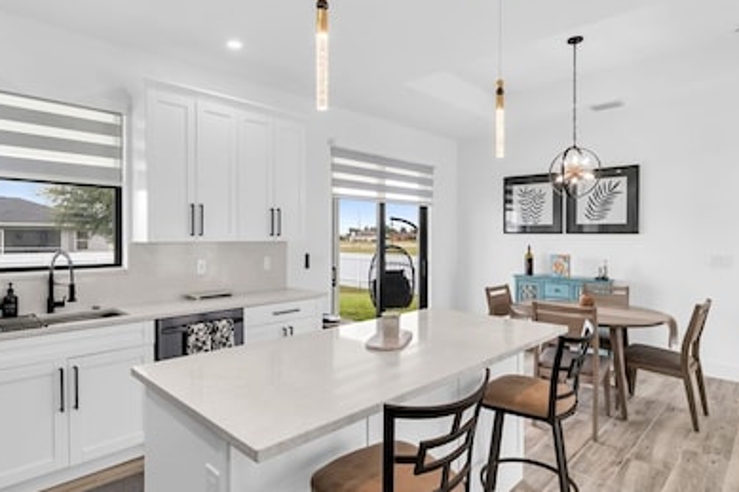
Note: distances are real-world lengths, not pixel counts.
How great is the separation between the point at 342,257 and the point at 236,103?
6.52 ft

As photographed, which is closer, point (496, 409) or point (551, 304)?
point (496, 409)

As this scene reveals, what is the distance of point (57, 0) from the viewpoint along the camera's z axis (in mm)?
2638

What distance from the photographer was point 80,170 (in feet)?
10.6

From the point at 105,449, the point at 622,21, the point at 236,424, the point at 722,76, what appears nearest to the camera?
the point at 236,424

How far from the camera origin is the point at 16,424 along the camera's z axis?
2465 millimetres

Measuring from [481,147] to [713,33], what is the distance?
2.94 meters

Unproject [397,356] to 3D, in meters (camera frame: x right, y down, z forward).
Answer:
(0.12, 0.45, 1.96)

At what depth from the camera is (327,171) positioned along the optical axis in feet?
15.4

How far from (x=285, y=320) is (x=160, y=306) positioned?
91 cm

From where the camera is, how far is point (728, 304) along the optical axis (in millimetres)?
4452

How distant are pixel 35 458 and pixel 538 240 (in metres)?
5.12

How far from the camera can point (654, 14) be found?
332 cm

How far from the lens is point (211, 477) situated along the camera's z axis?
1.39 meters

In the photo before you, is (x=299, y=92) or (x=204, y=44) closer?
(x=204, y=44)

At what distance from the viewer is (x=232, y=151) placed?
3618 millimetres

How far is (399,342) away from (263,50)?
7.94ft

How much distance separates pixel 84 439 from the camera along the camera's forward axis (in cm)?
270

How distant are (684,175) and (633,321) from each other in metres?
2.05

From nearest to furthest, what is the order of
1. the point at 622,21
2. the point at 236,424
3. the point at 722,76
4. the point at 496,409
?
the point at 236,424, the point at 496,409, the point at 622,21, the point at 722,76

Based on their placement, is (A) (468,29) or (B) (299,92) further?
(B) (299,92)

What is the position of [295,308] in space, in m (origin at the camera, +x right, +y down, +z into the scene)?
(-0.59, 0.49, 3.77)

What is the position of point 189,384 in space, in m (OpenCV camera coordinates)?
(-0.61, 0.46, 1.61)
